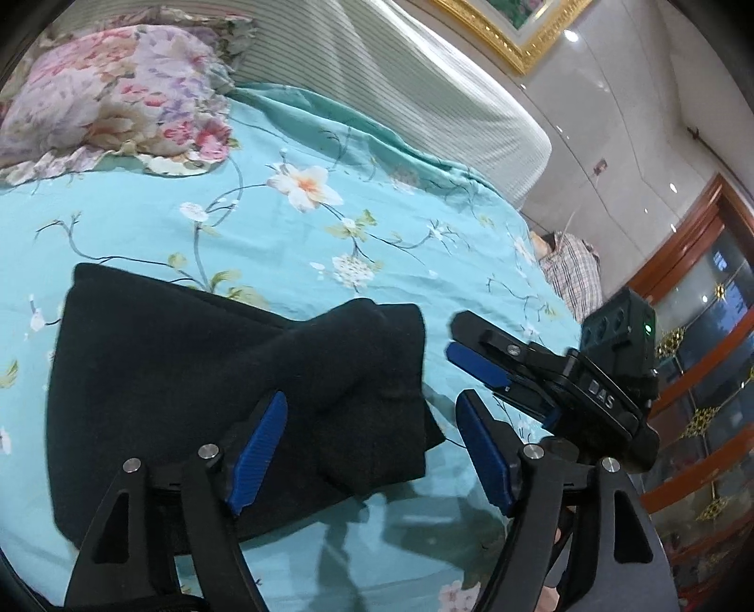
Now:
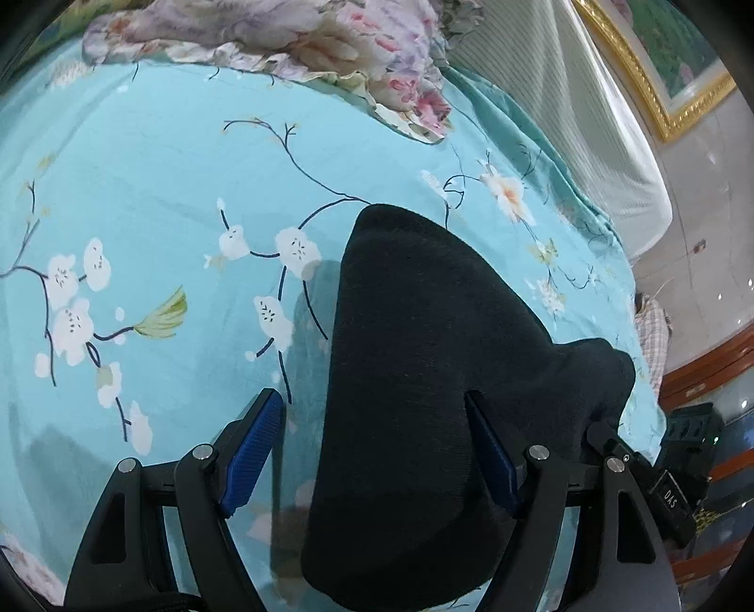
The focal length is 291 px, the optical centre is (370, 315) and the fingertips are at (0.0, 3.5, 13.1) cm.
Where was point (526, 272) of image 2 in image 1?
[314, 255]
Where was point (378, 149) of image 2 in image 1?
[138, 202]
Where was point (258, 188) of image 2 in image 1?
[50, 276]
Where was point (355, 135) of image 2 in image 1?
[122, 199]
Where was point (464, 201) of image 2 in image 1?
[231, 214]
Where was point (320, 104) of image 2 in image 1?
[102, 183]
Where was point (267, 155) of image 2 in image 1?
[59, 247]
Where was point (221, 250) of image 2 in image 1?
[31, 327]
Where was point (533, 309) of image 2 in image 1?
[310, 290]
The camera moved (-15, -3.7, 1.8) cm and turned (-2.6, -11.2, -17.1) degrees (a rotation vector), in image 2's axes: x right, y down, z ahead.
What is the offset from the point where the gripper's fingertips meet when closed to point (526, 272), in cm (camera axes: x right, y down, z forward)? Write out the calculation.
In image 1: (314, 255)
Lens distortion: too large to triangulate
Estimated depth ≈ 28.5 cm
Right of the camera ≈ 17.2 cm
Down from the camera ≈ -4.8 cm
From the fingertips = (right, down, depth) − fingertips = (17.2, -4.8, 28.5) − (0.0, 3.5, 13.1) = (17.2, -8.3, 15.4) cm
Would closing now pinch that exact spot? no
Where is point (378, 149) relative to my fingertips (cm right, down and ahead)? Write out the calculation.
In image 1: (138, 202)
Lens distortion: too large to triangulate
Estimated depth ≈ 22.2 cm
Right of the camera ≈ 0.6 cm
Down from the camera ≈ -14.4 cm
From the fingertips = (right, down, depth) − fingertips = (0.6, -14.4, 22.2) − (0.0, 3.5, 13.1) = (0.6, -17.9, 9.1) cm
Would closing now pinch that exact spot? no
